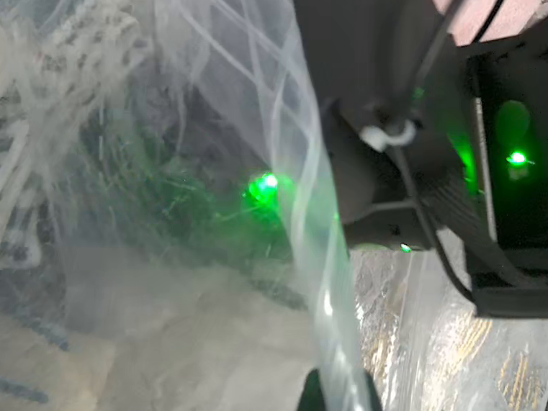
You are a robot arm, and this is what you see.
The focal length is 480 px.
Find which of pixel column 504, row 187 and pixel column 214, row 379 lies farther from the camera.
a. pixel column 504, row 187
b. pixel column 214, row 379
Answer:
b
Give me the range from the camera to pixel column 490, row 385.
a. 17.9 cm
b. 6.7 cm
c. 10.9 cm
d. 29.3 cm
Answer:
d
Is the distance from the camera to pixel column 541, row 324 smaller than the distance from the camera to pixel column 534, row 193?
a. No
b. Yes
Answer:
a
